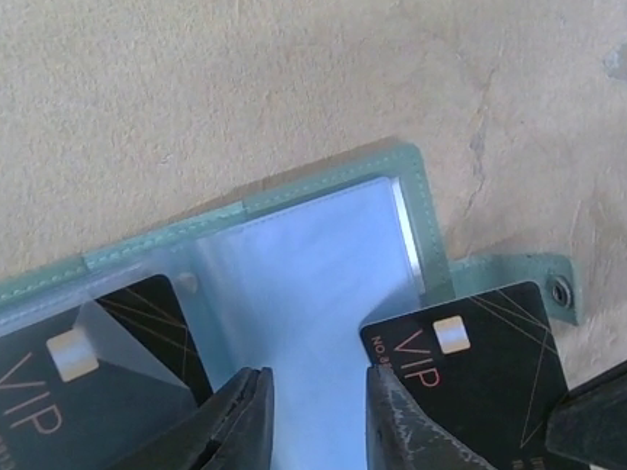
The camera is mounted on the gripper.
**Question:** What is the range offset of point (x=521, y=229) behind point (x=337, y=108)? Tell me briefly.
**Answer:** Behind point (x=337, y=108), at a greater camera distance, sits point (x=521, y=229), by 3.1 centimeters.

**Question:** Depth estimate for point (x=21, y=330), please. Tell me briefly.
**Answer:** From where the picture was taken, point (x=21, y=330) is about 14.1 centimeters away.

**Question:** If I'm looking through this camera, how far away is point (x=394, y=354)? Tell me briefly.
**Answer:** From the viewpoint of this photo, point (x=394, y=354) is 18.0 centimeters away.

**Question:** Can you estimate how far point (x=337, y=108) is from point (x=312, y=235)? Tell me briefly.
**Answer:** distance from point (x=312, y=235) to point (x=337, y=108) is roughly 4.0 centimeters

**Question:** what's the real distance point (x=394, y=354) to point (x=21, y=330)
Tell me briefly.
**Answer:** Straight-line distance, point (x=394, y=354) to point (x=21, y=330): 9.8 centimeters.

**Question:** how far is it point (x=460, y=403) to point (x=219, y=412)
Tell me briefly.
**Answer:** The distance separating point (x=460, y=403) and point (x=219, y=412) is roughly 9.6 centimeters.

